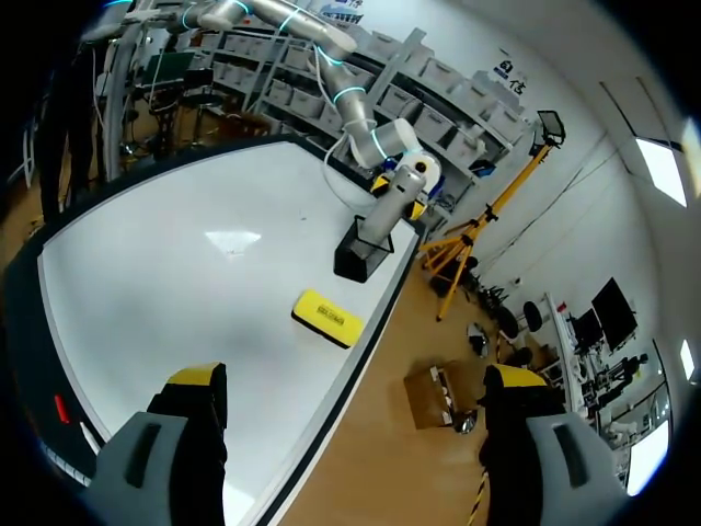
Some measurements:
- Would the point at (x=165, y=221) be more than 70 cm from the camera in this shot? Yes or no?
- no
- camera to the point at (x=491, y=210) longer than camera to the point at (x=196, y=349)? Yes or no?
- yes
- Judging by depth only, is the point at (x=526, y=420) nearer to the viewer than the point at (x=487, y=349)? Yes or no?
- yes
